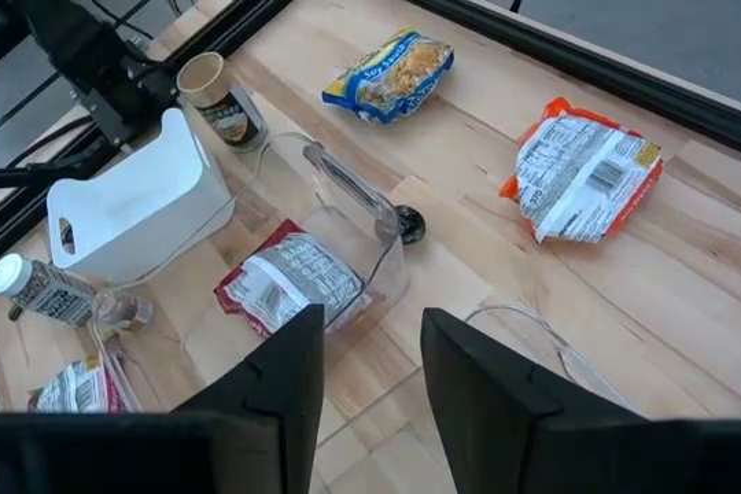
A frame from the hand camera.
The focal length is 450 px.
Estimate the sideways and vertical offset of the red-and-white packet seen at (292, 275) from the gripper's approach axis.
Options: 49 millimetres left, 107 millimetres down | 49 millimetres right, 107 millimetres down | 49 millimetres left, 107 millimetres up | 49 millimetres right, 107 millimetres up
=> 49 millimetres left, 107 millimetres down
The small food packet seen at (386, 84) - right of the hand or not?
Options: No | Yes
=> Yes
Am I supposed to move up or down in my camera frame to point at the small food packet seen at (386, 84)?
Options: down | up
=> up
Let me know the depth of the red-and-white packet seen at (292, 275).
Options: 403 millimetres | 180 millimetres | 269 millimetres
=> 403 millimetres
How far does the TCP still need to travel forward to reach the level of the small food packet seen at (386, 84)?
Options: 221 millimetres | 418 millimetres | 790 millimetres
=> 418 millimetres
